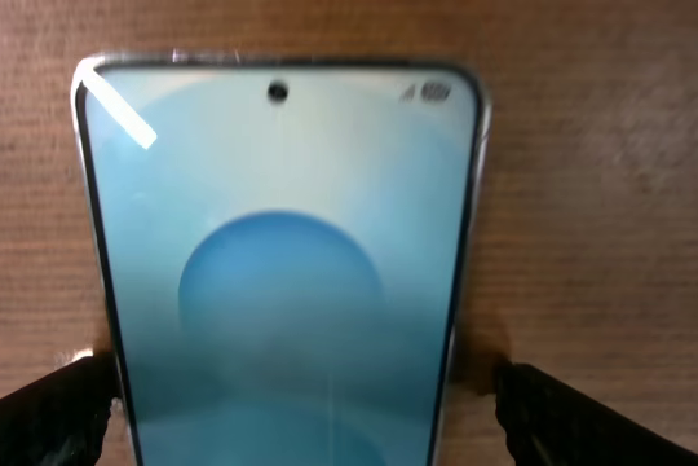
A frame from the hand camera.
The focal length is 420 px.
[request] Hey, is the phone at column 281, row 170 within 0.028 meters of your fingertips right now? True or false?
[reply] False.
